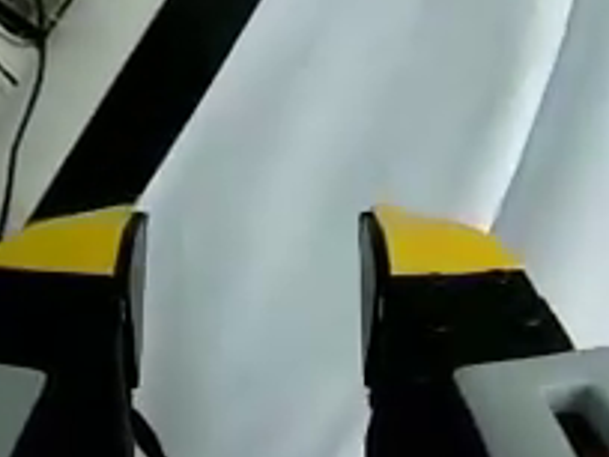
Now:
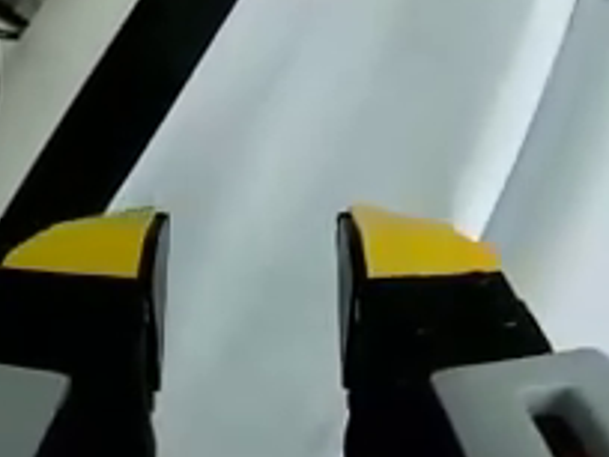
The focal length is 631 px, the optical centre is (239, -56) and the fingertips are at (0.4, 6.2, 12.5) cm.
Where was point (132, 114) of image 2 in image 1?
[165, 105]
